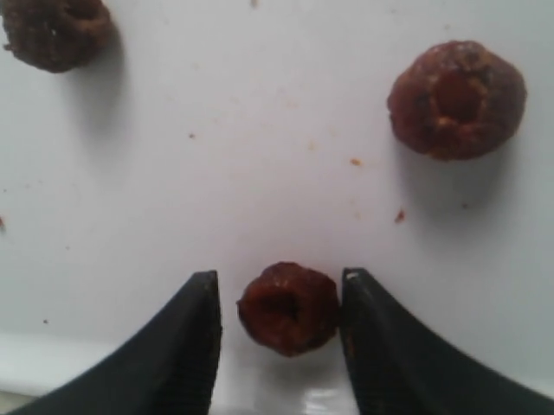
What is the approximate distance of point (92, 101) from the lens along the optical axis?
0.454ft

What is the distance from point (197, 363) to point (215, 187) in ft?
0.18

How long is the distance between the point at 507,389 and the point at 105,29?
0.417 ft

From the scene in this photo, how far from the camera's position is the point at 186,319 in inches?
3.51

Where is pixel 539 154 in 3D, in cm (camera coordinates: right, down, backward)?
(6.4, -0.8, -10.5)

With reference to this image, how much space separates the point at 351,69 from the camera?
113 mm

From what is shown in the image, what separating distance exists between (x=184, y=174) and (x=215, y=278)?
0.04 metres

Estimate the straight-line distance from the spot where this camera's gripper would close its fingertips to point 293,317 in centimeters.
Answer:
0.9

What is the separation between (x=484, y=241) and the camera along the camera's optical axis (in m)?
0.11

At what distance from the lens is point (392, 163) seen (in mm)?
115

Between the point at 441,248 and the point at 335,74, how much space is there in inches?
2.17

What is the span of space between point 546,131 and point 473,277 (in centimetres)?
4.1

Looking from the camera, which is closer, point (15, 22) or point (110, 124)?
point (15, 22)

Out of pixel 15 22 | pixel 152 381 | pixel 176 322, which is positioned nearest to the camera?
pixel 152 381

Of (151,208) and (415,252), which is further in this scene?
(151,208)

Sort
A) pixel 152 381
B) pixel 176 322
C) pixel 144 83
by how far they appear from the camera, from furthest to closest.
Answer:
pixel 144 83 > pixel 176 322 > pixel 152 381

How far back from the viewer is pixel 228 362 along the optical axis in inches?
5.64

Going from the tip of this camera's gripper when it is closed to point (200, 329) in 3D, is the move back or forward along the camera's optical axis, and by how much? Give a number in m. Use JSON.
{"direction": "back", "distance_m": 0.025}

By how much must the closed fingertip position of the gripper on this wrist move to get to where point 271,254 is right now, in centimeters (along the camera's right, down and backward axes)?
(-0.3, -1.1, -1.2)

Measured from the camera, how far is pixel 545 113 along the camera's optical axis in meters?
0.10

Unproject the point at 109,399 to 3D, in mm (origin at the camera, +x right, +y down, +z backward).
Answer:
(-24, 30, -62)

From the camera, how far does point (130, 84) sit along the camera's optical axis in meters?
0.13

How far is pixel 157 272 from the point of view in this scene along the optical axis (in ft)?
0.48

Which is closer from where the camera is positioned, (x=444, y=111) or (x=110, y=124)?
(x=444, y=111)

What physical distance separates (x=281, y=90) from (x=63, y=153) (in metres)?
0.08

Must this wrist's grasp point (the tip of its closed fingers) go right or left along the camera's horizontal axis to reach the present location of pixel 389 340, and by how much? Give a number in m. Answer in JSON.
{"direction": "right", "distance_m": 0.020}

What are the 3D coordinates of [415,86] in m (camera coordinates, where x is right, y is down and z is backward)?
(0.030, -0.022, -0.092)
